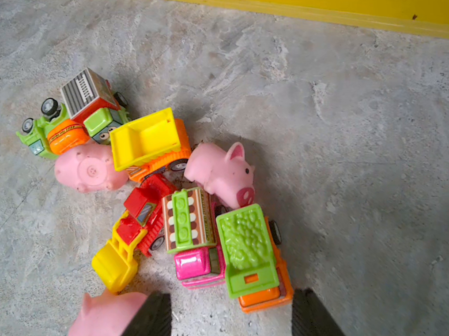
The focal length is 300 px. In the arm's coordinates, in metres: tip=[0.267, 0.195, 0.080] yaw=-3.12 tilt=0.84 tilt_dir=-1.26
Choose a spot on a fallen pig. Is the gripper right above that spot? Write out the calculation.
Fallen pig: pixel (99, 321)
Spot straight below the gripper: (257, 286)
Gap right in the image ≈ -0.088 m
Gap up in the image ≈ -0.020 m
Image right, in the arm's axes = (cos(yaw), sin(yaw)) = (cos(-3.12), sin(-3.12)) = (-1.000, -0.022)
Image up, in the arm's axes = (-sin(yaw), cos(yaw)) = (0.022, -1.000)
Move = gap right * image right + gap up * image up = -0.088 * (-1.000, -0.022) + (-0.020) * (0.022, -1.000) = (0.088, 0.022) m
New position = tip + move = (0.267, 0.195) + (0.088, 0.022) = (0.355, 0.217) m
Length of the move = sqrt(0.088^2 + 0.022^2) = 0.091 m
Lined up (within 0.02 m)? 0.091 >= 0.02, so no
